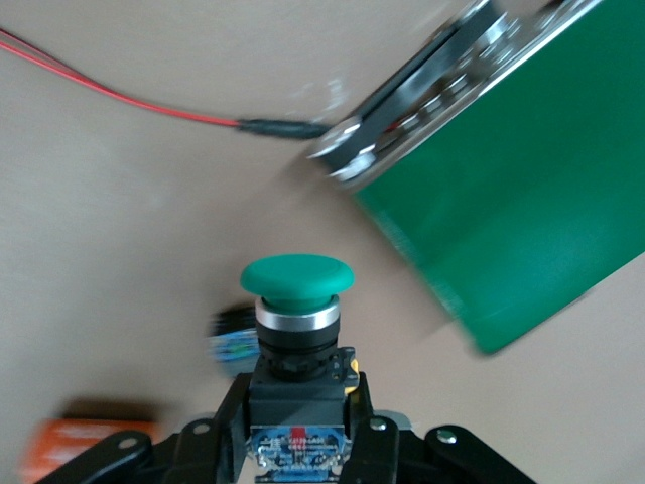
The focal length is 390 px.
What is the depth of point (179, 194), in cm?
25.1
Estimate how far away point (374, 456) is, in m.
0.10
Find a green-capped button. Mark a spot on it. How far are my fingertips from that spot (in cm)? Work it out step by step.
Where the fingertips would meet: pixel (301, 394), depth ≈ 16.4 cm
Green-capped button: pixel (296, 282), depth ≈ 12.8 cm
Forward = object depth - fingertip depth = 12.8 - 16.4 = -3.6 cm
Right of the fingertips ≈ 0.1 cm
Down from the fingertips ≈ -5.0 cm
Distance = √(forward² + right² + down²) = √((-3.6)² + 0.1² + (-5.0)²) = 6.2 cm
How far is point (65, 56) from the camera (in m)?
0.21
